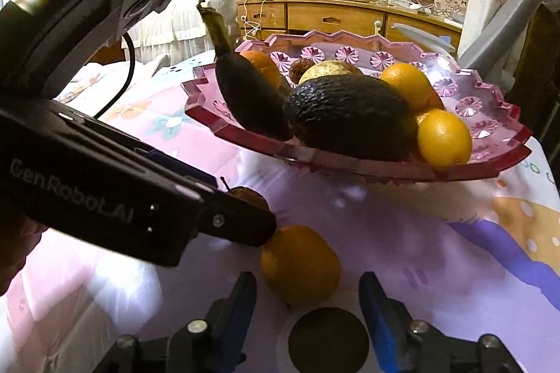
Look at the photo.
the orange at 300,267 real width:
4 centimeters.
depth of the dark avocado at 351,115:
11 centimeters.
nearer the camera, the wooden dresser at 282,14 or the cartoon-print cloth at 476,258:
The cartoon-print cloth.
